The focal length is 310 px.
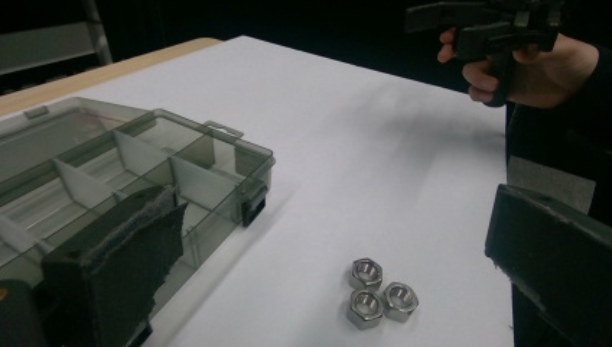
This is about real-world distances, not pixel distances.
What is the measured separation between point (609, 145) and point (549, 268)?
39.2 cm

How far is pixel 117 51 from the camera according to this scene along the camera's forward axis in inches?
69.68

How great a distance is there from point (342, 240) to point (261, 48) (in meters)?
0.451

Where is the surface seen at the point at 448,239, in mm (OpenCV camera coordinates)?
(120, 55, 265)

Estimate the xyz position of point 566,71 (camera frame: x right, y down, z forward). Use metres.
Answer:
(0.266, -0.104, 0.317)

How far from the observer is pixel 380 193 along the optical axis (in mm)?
301

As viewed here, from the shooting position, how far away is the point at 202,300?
0.199 metres

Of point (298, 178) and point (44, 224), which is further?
point (298, 178)

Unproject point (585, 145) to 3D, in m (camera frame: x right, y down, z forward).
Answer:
(0.321, -0.033, 0.357)

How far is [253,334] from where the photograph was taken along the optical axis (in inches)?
7.35

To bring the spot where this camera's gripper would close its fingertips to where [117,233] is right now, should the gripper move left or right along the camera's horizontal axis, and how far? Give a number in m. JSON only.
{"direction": "left", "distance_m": 0.046}

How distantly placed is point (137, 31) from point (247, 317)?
2016 millimetres

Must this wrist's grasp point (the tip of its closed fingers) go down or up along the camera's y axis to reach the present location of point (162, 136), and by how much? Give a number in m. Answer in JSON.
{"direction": "up", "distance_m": 0.044}

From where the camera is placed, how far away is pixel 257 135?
357mm

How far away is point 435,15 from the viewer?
0.349 m

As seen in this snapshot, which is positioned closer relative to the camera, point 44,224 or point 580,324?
point 580,324

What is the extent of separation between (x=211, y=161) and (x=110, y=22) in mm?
1920

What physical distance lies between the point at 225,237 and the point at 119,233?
0.586ft

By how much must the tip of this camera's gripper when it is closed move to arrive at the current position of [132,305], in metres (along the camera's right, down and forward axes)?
(-0.046, 0.020, -0.048)

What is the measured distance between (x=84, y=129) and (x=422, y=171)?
1.169ft

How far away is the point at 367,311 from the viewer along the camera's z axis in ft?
0.659

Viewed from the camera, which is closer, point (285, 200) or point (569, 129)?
point (285, 200)

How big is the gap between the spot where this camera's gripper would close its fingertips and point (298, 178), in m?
0.191

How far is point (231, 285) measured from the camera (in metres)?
0.209

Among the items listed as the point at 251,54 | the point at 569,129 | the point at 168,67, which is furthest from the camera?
the point at 251,54

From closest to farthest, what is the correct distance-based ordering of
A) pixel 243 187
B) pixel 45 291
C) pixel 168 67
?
pixel 45 291, pixel 243 187, pixel 168 67

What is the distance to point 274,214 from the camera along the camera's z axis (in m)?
0.263
